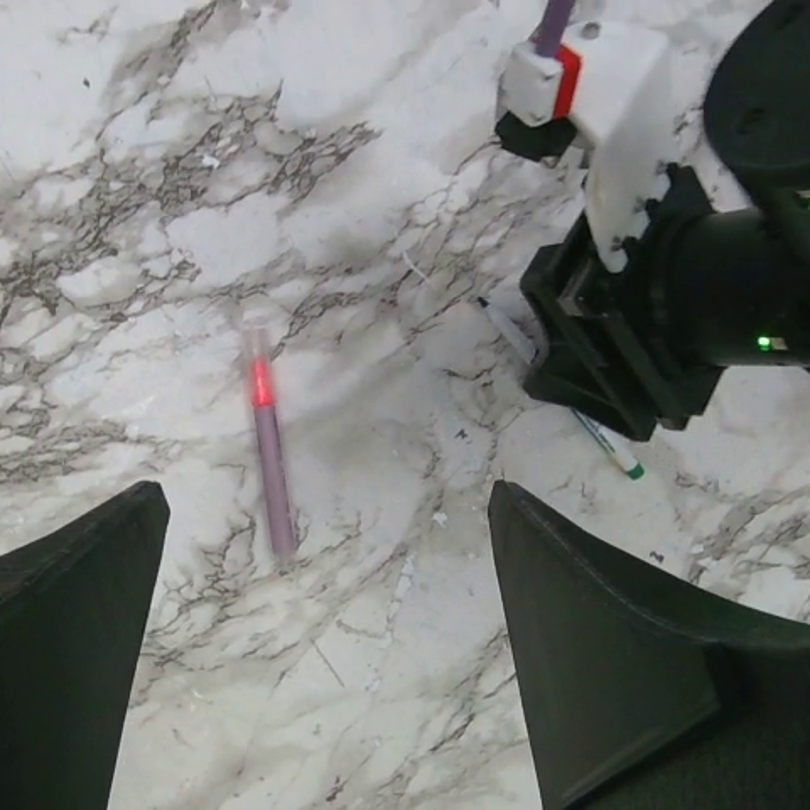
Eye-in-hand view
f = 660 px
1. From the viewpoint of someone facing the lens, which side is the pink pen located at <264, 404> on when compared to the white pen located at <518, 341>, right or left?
right
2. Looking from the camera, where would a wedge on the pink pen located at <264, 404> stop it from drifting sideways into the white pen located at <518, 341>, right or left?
right
